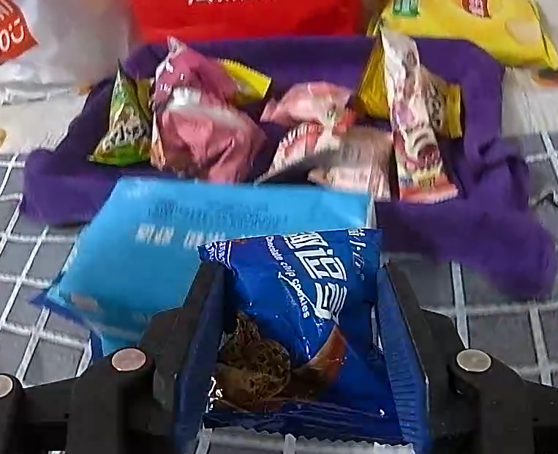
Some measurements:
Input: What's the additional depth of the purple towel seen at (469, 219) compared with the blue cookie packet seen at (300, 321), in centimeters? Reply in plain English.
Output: Estimated 12.4 centimetres.
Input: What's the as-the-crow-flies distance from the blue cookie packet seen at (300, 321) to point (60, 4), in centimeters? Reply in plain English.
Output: Around 44.0 centimetres, point to point.
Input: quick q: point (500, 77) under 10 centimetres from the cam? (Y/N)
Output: N.
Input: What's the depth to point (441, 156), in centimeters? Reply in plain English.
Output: It's roughly 29.3 centimetres from the lens.
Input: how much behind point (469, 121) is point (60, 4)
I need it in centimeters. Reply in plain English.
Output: Roughly 10.4 centimetres.
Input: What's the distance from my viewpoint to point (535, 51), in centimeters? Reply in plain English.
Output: 34.5 centimetres, roughly.
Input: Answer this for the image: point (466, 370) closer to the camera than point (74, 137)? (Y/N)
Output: Y.
